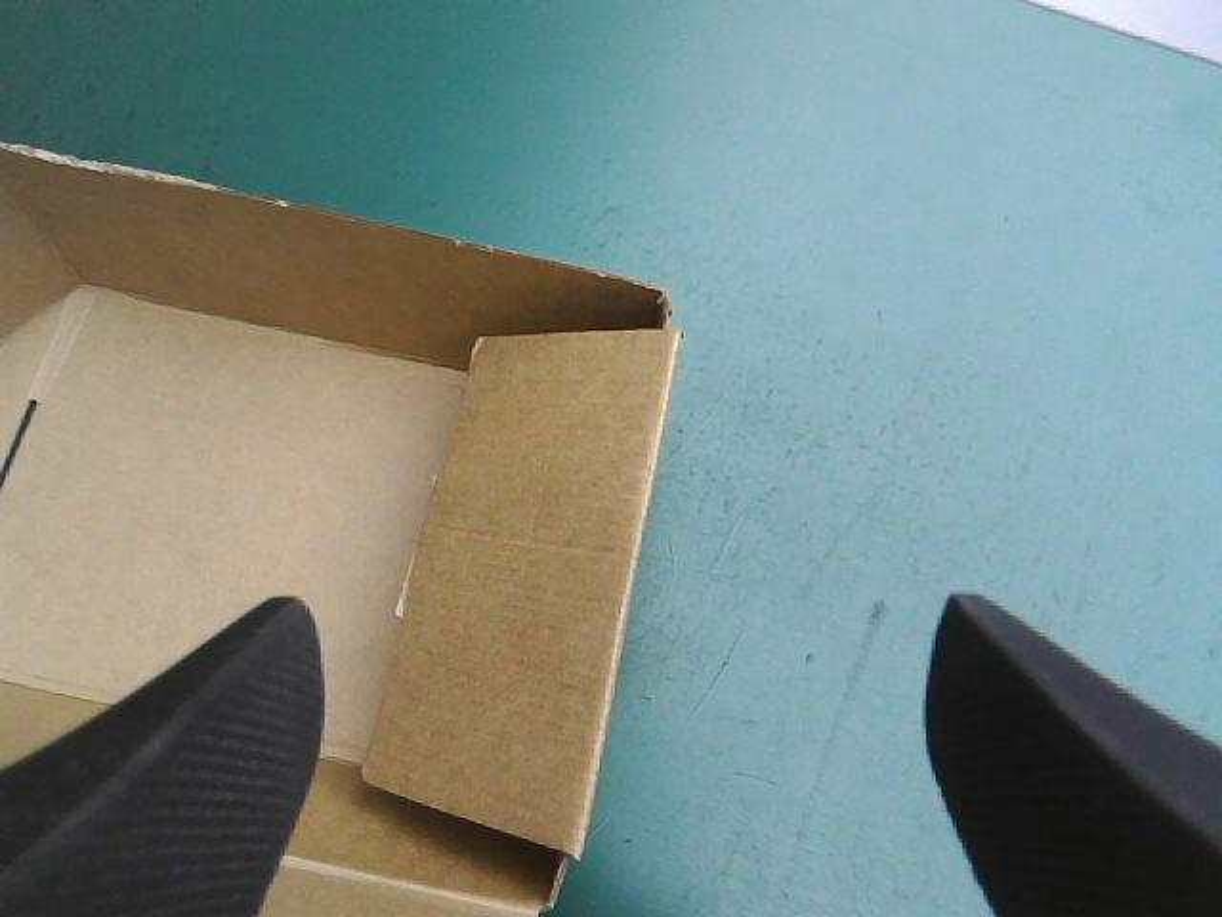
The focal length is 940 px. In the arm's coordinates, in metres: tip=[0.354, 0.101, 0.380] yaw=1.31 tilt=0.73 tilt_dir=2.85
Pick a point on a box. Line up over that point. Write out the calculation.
Box: pixel (396, 428)
Going straight down, the gripper lands at: (589, 722)
Gap right in the picture ≈ -0.089 m
Gap up in the picture ≈ 0.131 m
Picture right, in the arm's axes = (cos(yaw), sin(yaw)) = (cos(1.31), sin(1.31)) = (0.258, 0.966)
Picture up, in the arm's axes = (-sin(yaw), cos(yaw)) = (-0.966, 0.258)
Move = gap right × picture right + gap up × picture up = -0.089 × (0.258, 0.966) + 0.131 × (-0.966, 0.258) = (-0.150, -0.052) m
Goal = tip + move = (0.354, 0.101) + (-0.150, -0.052) = (0.204, 0.049) m
Length of the move = √((-0.150)² + (-0.052)²) = 0.159 m
Lined up before the move (within 0.02 m)? 0.159 ≥ 0.02, so no
